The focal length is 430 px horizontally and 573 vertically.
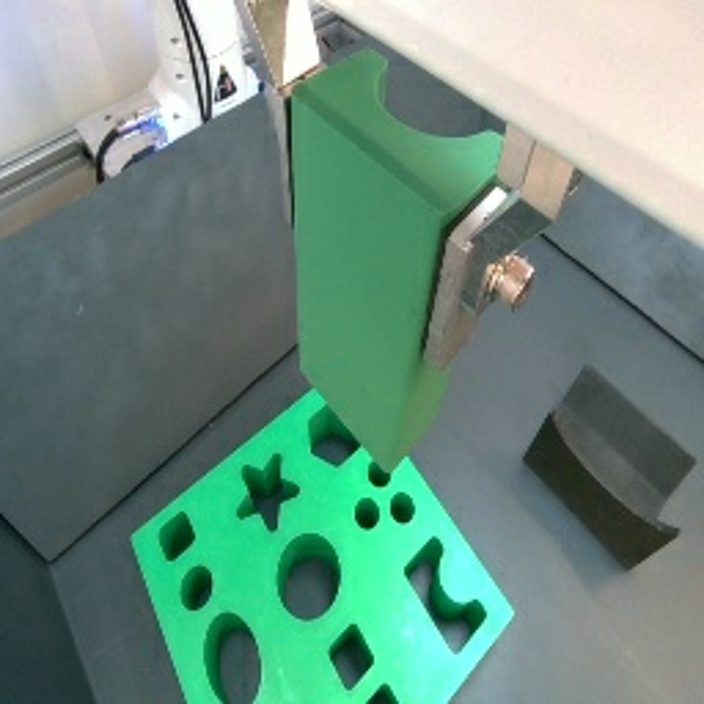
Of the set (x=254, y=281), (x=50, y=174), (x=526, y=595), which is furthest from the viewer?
(x=50, y=174)

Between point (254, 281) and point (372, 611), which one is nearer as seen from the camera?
point (372, 611)

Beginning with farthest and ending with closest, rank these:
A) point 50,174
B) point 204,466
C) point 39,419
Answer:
point 50,174
point 204,466
point 39,419

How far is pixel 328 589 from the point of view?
0.39 m

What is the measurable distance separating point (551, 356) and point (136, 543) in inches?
18.50

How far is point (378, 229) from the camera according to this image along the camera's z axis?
0.13 m

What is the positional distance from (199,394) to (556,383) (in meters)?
0.41

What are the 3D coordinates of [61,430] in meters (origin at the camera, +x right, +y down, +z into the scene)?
(-0.252, 0.050, 0.381)

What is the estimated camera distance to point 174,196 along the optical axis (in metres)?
0.42

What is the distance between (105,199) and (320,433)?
0.845 ft

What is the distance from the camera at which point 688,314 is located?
51.4 cm

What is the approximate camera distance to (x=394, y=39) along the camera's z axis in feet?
0.28

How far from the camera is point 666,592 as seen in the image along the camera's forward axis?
1.290ft

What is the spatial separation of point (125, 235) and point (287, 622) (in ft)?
0.95

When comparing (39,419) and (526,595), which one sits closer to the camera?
(39,419)

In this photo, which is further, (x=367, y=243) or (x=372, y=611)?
(x=372, y=611)

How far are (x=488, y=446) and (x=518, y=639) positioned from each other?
0.14 m

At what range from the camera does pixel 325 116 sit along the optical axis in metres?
0.13

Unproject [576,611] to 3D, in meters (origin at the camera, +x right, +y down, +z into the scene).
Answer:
(0.210, 0.174, 0.386)

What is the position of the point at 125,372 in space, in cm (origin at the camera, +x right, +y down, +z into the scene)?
(-21.0, 1.3, 41.2)

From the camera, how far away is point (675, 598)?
0.39 metres

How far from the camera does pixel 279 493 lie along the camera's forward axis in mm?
431

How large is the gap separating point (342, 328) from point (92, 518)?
0.37 metres
